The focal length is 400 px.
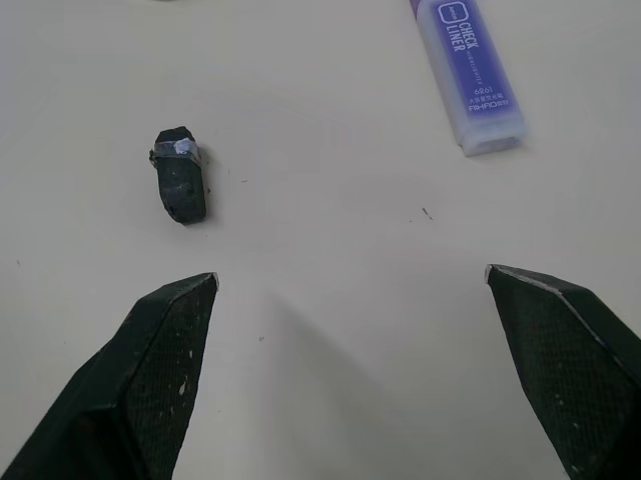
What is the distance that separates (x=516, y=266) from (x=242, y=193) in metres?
0.111

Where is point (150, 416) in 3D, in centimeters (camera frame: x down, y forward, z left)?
(2.8, 6.2, 2.6)

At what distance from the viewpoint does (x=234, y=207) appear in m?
0.166

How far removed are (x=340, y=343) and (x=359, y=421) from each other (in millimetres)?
26

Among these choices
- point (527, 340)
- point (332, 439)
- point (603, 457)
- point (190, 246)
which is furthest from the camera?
point (190, 246)

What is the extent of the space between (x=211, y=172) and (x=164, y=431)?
0.124 m

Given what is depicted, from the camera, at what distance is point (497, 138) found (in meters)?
0.154

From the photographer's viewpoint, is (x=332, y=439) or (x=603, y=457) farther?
(x=332, y=439)

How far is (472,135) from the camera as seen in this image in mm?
156

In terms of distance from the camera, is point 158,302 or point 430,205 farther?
point 430,205

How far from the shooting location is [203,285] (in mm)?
93

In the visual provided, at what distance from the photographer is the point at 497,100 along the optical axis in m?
0.155

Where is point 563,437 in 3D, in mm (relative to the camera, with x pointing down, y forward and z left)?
(36, 70, -45)

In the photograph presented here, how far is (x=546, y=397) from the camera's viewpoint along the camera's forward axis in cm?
7.5

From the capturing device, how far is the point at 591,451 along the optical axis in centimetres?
6.3

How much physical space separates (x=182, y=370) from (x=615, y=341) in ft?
0.245

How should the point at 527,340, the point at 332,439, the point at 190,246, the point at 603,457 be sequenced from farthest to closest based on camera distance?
1. the point at 190,246
2. the point at 332,439
3. the point at 527,340
4. the point at 603,457

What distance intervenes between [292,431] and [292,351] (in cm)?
2.6

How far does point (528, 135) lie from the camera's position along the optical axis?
0.540 ft

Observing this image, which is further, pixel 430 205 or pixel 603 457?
pixel 430 205

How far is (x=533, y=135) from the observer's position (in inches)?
6.47

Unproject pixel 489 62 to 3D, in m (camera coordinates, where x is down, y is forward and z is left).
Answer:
(-0.073, 0.161, -0.071)
